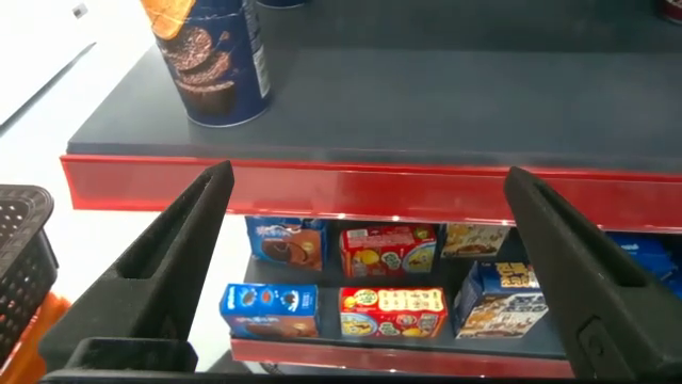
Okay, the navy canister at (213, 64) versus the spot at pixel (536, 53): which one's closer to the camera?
The navy canister at (213, 64).

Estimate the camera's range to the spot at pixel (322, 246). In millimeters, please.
554 mm.

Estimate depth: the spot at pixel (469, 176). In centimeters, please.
21.8 cm.

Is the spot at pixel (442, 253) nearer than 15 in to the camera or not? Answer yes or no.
No.

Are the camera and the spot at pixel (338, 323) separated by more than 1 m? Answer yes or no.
No.

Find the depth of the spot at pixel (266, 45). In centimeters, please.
31.7 cm.

